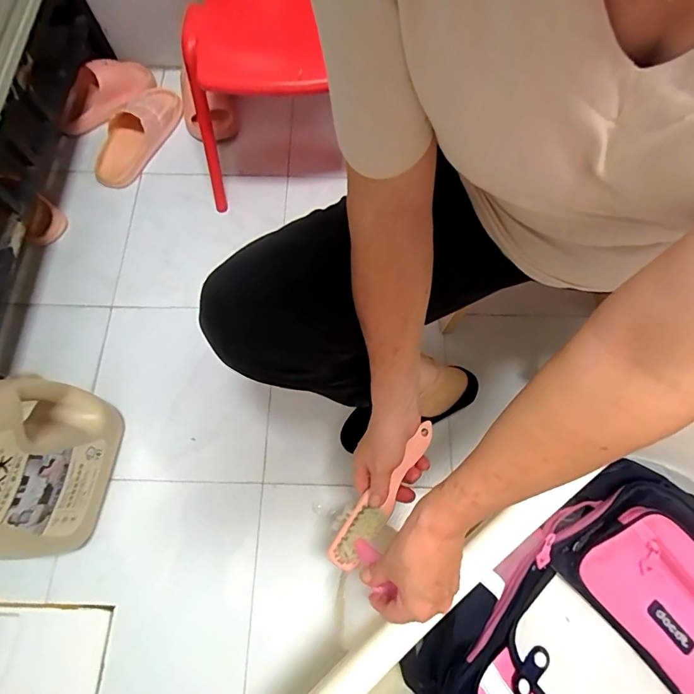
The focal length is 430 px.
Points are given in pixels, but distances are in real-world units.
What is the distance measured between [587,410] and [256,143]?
84.5 centimetres

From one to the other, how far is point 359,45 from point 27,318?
78.1 cm

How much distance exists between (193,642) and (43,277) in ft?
2.185

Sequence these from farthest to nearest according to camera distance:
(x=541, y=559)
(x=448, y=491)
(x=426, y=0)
(x=541, y=559), (x=448, y=491), (x=426, y=0)

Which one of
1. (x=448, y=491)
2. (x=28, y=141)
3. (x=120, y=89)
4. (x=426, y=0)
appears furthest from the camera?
(x=120, y=89)

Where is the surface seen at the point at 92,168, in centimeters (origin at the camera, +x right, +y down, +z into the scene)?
(-50.0, -35.1, 83.5)

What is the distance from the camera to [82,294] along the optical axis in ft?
2.710

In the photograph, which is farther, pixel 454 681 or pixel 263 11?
pixel 263 11

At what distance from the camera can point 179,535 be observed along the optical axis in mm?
641

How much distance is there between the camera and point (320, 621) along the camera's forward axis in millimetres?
605

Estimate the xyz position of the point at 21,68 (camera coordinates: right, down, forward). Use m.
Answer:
(-0.494, -0.423, 0.646)

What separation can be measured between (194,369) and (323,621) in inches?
17.45

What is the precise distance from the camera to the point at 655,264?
8.75 inches

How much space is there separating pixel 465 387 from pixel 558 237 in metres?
0.331

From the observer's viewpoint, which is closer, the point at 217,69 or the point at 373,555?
the point at 373,555

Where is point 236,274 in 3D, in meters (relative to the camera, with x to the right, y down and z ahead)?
(-0.104, -0.068, 0.399)

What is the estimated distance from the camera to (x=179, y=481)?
669 millimetres

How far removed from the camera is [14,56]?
63.3 centimetres

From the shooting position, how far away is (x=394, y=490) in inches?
18.38

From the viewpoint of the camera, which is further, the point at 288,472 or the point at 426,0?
the point at 288,472

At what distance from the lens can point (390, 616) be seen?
37.7 centimetres

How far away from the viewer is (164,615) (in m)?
0.604

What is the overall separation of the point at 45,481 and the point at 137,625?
25.5cm
